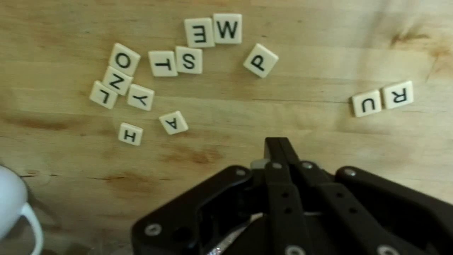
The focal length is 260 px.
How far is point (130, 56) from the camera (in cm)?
19.1
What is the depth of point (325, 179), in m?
0.115
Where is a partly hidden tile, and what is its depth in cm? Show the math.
Location: (189, 56)
Edges: (176, 60), (202, 60)
Apparent size = 202 - 176 = 26 px
Actual size ~ 1.9 cm
Distance = focal length * actual size / apparent size = 260 * 1.9 / 26 = 19.0 cm
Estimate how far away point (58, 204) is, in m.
0.302
